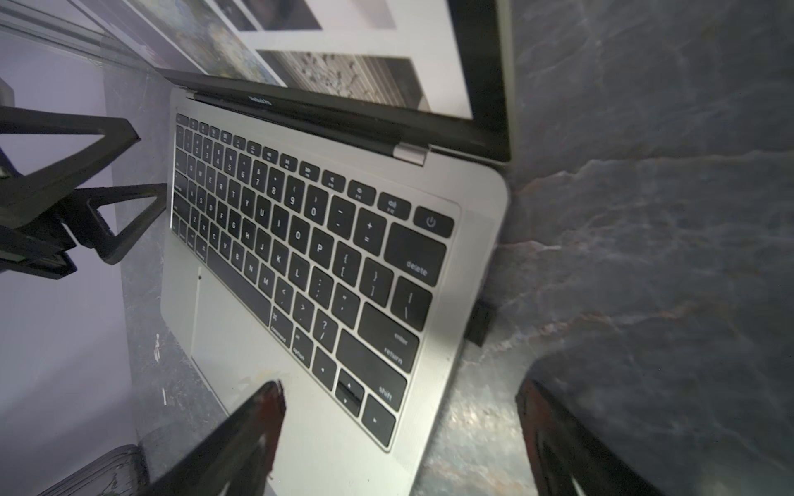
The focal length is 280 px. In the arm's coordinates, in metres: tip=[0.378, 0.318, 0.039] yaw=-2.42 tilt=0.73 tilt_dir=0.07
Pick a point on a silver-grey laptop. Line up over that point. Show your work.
Silver-grey laptop: at (340, 129)
Spot straight below the gripper: (428, 376)
Gap right in the image ≈ -0.049 m
Gap up in the image ≈ 0.098 m
Image right, in the arm's axes = (cos(yaw), sin(yaw)) = (cos(-2.42), sin(-2.42)) = (-0.751, -0.661)
Image up, in the arm's axes = (-sin(yaw), cos(yaw)) = (0.661, -0.751)
Move = gap right · image right + gap up · image up = -0.049 · (-0.751, -0.661) + 0.098 · (0.661, -0.751) = (0.102, -0.041) m
Target = tip + move = (0.378, 0.318) + (0.102, -0.041) = (0.480, 0.277) m
Length of the move = √(0.102² + (-0.041)²) = 0.110 m
Lined up before moving (within 0.02 m)? 0.110 ≥ 0.02, so no
